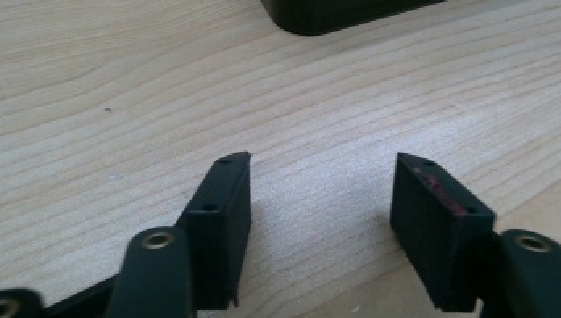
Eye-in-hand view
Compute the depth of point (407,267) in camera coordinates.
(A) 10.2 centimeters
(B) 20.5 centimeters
A
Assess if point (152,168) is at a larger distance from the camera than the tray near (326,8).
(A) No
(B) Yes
A
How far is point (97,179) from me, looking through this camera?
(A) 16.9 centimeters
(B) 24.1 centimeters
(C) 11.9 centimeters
C
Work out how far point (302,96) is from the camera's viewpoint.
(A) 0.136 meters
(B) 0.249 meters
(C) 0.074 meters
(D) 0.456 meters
A
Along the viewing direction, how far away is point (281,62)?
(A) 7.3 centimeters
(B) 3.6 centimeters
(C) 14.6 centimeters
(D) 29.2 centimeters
C
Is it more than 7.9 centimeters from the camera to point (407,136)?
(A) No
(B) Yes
B
